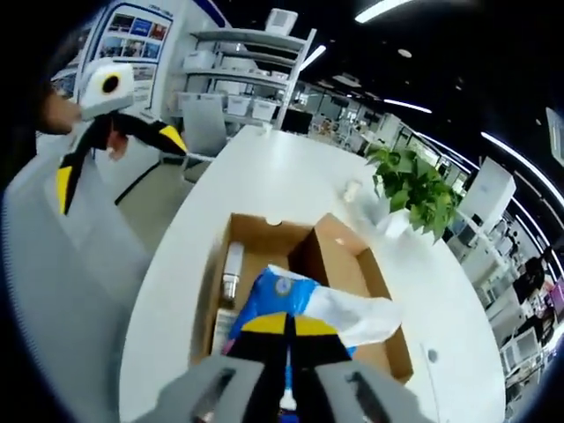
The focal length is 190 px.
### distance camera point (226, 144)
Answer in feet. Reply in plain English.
4.4 ft, roughly.

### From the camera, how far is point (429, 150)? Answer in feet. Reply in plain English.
Depth: 15.2 ft.

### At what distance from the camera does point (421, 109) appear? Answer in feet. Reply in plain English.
Looks like 11.5 ft.

